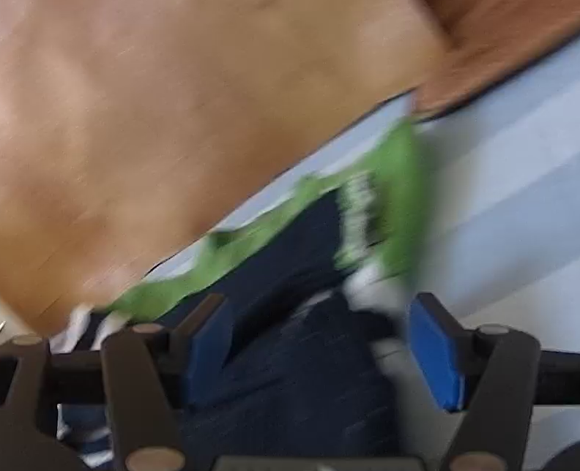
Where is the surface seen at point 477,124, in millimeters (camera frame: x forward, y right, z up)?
(307, 115, 66)

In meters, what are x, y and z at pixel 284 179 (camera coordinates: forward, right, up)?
(0.528, -0.006, 0.055)

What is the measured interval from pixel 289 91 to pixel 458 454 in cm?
45.7

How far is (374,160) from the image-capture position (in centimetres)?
31.6

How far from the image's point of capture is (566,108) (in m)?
0.25

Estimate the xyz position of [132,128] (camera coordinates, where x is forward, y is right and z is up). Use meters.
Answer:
(0.548, -0.170, 0.112)

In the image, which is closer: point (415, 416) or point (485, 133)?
point (415, 416)

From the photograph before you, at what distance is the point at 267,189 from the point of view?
1.770ft

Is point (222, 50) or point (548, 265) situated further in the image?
point (222, 50)

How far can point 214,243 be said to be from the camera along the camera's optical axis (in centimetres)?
47.0

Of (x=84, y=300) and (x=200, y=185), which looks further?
(x=84, y=300)

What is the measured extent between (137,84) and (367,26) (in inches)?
9.53

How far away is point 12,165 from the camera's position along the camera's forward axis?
1.970 feet

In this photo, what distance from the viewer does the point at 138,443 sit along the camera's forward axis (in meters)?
0.06

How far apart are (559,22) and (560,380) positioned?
0.955ft

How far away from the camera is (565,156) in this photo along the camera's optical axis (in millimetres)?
227

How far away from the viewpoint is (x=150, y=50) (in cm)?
48.9

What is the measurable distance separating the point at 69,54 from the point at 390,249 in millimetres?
418

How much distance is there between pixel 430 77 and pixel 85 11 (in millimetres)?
339

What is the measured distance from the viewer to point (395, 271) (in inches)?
9.90

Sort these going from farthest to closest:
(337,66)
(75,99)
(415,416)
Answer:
(75,99) > (337,66) > (415,416)

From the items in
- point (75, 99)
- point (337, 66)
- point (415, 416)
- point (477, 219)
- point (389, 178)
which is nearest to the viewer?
point (415, 416)

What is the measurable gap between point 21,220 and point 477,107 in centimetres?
59.1
